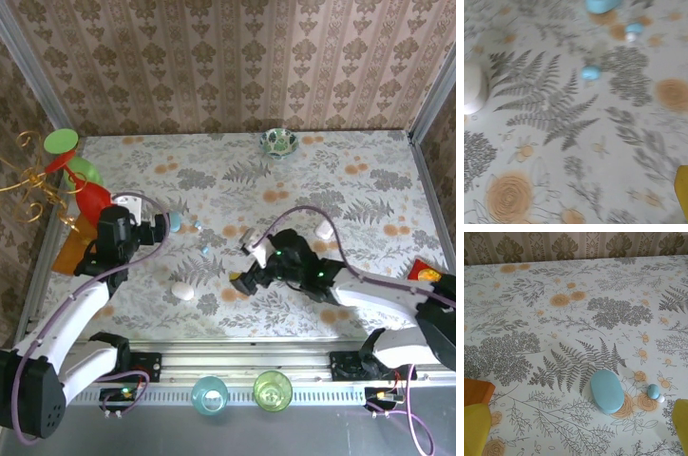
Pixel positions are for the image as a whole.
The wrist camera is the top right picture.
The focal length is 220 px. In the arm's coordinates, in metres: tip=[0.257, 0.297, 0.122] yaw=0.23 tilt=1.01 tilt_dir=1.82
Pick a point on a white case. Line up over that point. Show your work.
White case: at (466, 87)
Where the gripper would land: (572, 205)
Gap right in the picture: about -0.105 m
Gap up in the picture: about 0.108 m
Picture right, in the arm's axes = (cos(yaw), sin(yaw)) = (cos(0.23), sin(0.23)) = (0.974, 0.228)
Picture up, in the arm's axes = (-sin(yaw), cos(yaw)) = (-0.228, 0.974)
Move = gap right * picture right + gap up * picture up = -0.105 * (0.974, 0.228) + 0.108 * (-0.228, 0.974) = (-0.127, 0.081) m
New position = tip + move = (0.257, 0.297) + (-0.127, 0.081) = (0.130, 0.378) m
Length of the move = sqrt((-0.127)^2 + 0.081^2) = 0.151 m
Lined up before the move (within 0.02 m)? 0.151 >= 0.02, so no
